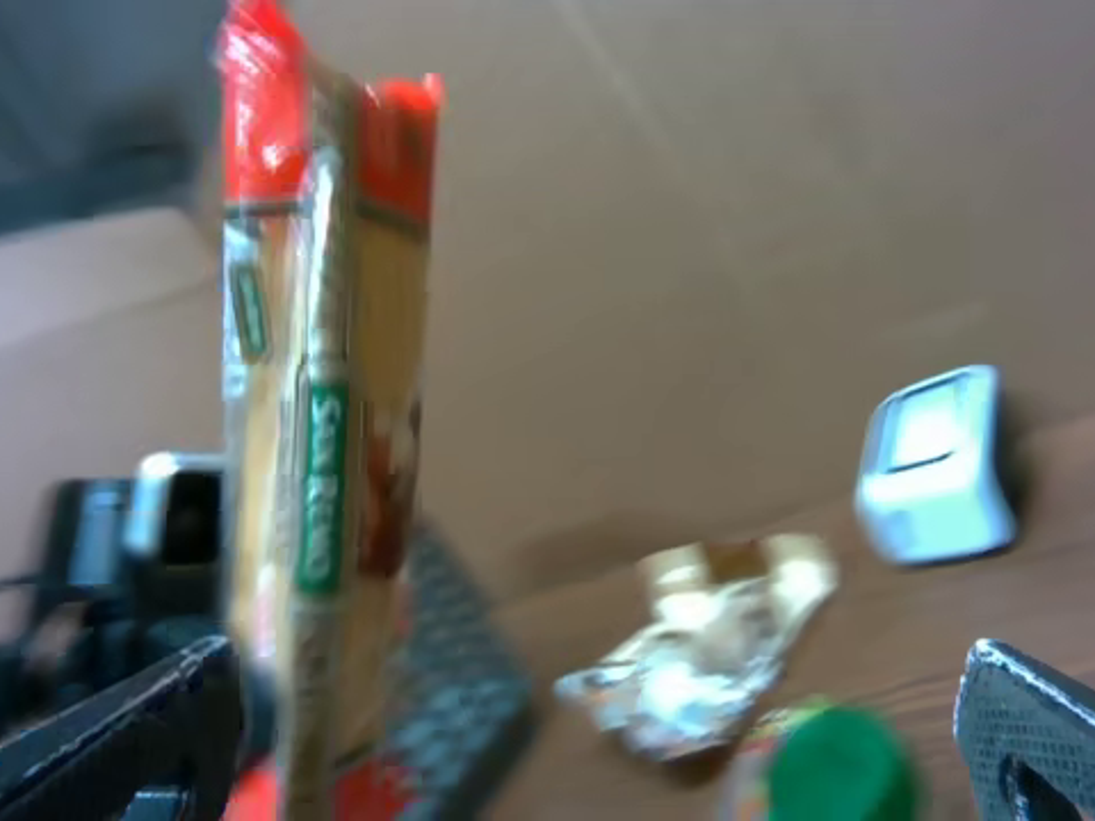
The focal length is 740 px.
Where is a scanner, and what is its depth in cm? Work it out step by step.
Location: (936, 466)
Endpoints: (861, 474), (998, 460)
Size in the image = √((998 - 861)² + (474 - 460)²) = 138 px
Actual size ≈ 9.2 cm
Distance = focal length · actual size / size in the image = 740 · 9.2 / 138 = 49.3 cm
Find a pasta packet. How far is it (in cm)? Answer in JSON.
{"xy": [320, 391], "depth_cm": 22.6}
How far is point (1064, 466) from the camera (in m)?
0.53
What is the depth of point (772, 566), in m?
0.62
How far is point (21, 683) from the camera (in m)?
0.31
